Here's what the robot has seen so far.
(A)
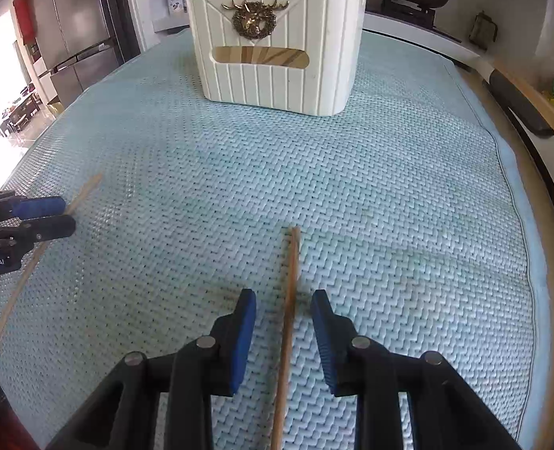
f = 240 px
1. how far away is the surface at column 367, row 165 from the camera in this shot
18.0 cm
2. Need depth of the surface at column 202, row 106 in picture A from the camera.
23.7 cm
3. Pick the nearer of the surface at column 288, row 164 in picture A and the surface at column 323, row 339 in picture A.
the surface at column 323, row 339 in picture A
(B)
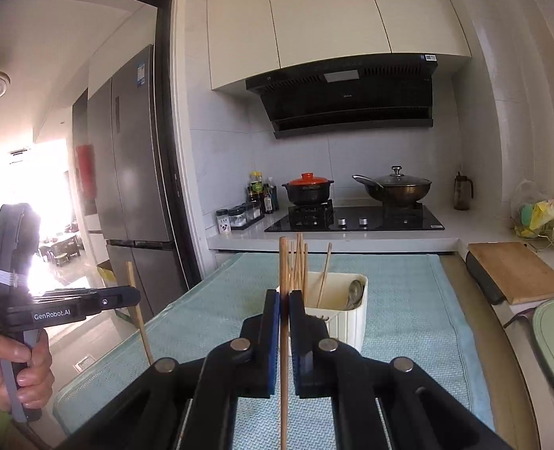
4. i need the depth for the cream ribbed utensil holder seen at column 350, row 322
34.7 cm
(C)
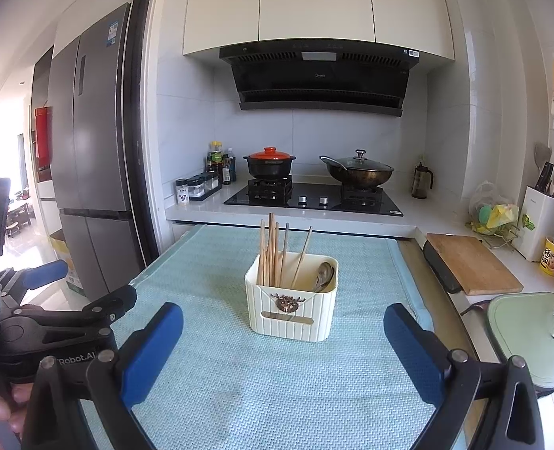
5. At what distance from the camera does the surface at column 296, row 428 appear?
26.2 cm
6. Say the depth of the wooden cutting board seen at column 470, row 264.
49.8 cm
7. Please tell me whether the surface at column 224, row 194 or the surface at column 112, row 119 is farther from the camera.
the surface at column 224, row 194
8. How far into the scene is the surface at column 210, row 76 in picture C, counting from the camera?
120.0 cm
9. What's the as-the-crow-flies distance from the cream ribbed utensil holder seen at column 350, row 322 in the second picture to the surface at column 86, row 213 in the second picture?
289.2 cm
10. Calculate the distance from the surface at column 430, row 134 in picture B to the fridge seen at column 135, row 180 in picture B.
159.6 cm
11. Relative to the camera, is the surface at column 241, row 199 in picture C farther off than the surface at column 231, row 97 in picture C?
no
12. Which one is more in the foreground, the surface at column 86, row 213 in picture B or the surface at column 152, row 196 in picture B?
the surface at column 152, row 196 in picture B
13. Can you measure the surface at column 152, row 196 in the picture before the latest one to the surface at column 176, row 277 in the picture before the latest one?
42.6 cm
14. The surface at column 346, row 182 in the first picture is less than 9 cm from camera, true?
no
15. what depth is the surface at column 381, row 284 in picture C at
58.9 cm
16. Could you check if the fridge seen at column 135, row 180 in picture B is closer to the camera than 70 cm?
no
